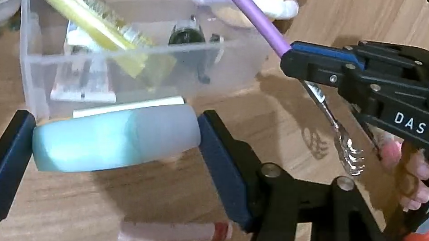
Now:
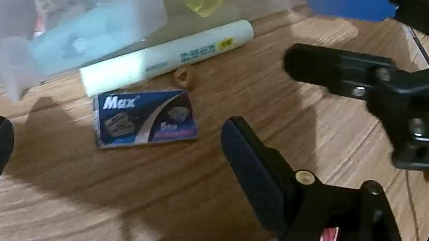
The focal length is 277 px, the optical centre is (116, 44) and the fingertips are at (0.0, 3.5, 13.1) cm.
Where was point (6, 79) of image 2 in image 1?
[33, 111]
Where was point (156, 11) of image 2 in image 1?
[123, 86]
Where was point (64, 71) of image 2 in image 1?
[65, 112]
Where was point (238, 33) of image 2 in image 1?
[174, 104]
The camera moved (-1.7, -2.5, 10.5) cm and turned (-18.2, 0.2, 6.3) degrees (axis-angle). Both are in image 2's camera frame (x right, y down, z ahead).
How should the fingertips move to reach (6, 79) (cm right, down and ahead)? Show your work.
Same point in image 1: (33, 111)
Lens distortion: small
Corrected for the turn = (33, 111) rotated by (18.2, -0.2, -6.3) degrees = (37, 30)
Parallax in y = 30 - 79 = -49 px
Pixels from centre = 30 - 44 = -14 px
Depth = (focal length * move down - pixels from centre * move ahead) / parallax = (277 * (-2.5) - (-14) * 10.5) / (-49) = (-692.5 - (-147)) / (-49) = -545.5 / (-49) = 11.1 cm
Right of the camera ~ -4.7 cm
Down from the camera ~ 1.5 cm
Offset = (right, down, depth) - fingertips = (-4.7, 1.5, 11.1) - (0.0, 3.5, 13.1) = (-4.7, -2.0, -2.0) cm
Is that point where the fingertips would close? no
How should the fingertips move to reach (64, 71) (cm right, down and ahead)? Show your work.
Same point in image 1: (65, 112)
Lens distortion: too large to triangulate
Depth ~ 14.2 cm
Right of the camera = (x - centre x) * depth / focal length = (64 - 116) * 14.2 / 277 = -2.7 cm
Down from the camera = (y - centre y) * depth / focal length = (71 - 44) * 14.2 / 277 = 1.4 cm
Offset = (right, down, depth) - fingertips = (-2.7, 1.4, 14.2) - (0.0, 3.5, 13.1) = (-2.7, -2.1, 1.1) cm
Is that point where the fingertips would close? no
